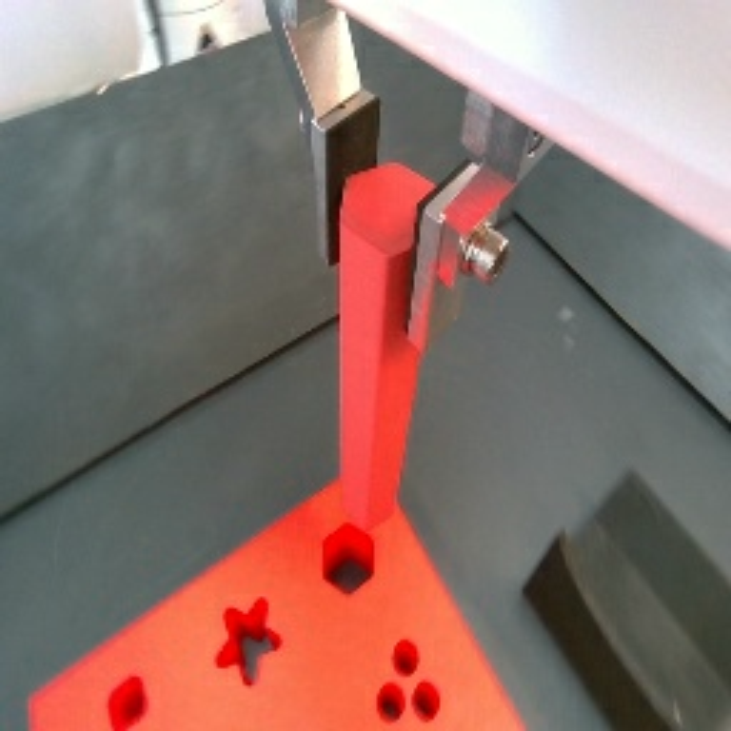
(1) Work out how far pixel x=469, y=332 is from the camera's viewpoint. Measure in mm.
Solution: 452 mm
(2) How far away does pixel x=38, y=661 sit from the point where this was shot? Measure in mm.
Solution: 306 mm
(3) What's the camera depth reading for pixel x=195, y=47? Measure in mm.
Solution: 484 mm
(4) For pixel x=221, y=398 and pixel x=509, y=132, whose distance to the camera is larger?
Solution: pixel x=221, y=398
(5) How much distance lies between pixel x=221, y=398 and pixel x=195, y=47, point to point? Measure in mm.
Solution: 298 mm
